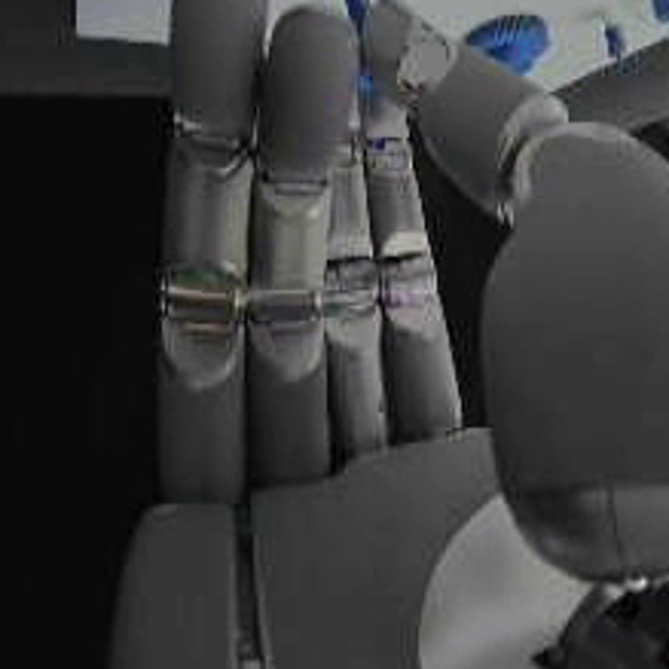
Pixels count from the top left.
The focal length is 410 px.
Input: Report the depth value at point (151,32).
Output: 17 cm
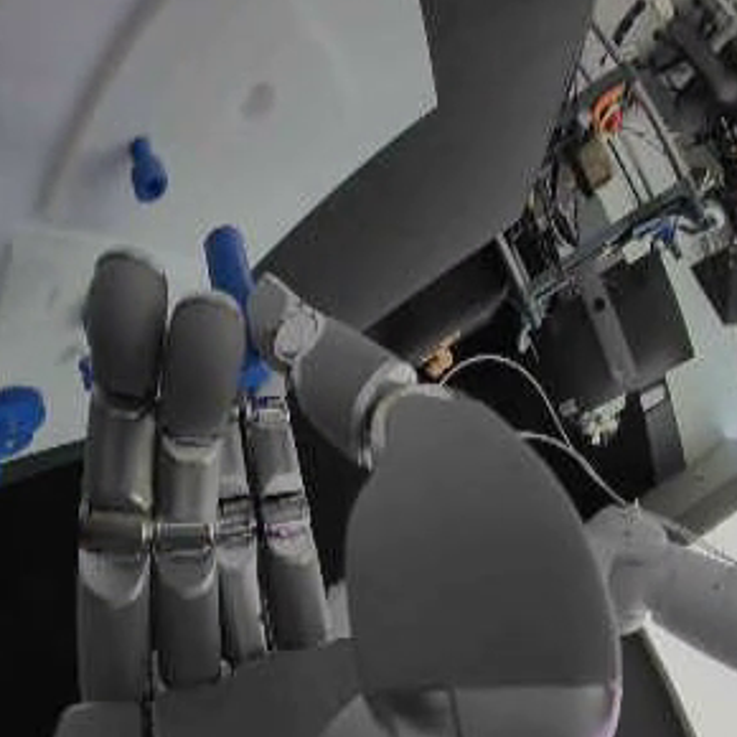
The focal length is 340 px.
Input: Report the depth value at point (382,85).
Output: 16 cm
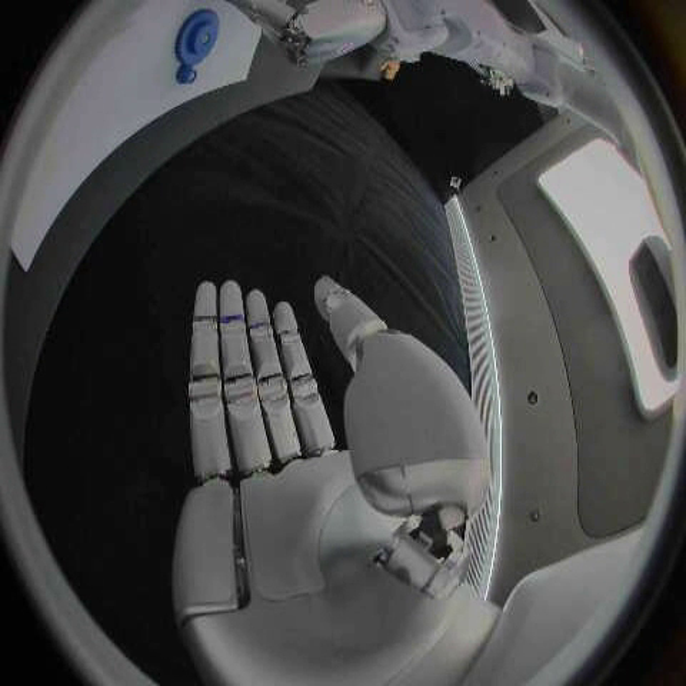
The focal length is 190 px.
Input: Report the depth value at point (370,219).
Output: 117 cm
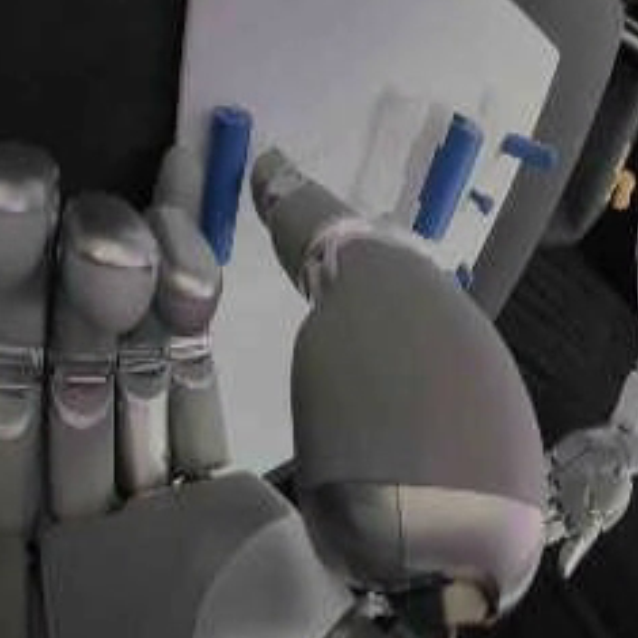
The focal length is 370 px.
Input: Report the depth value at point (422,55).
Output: 17 cm
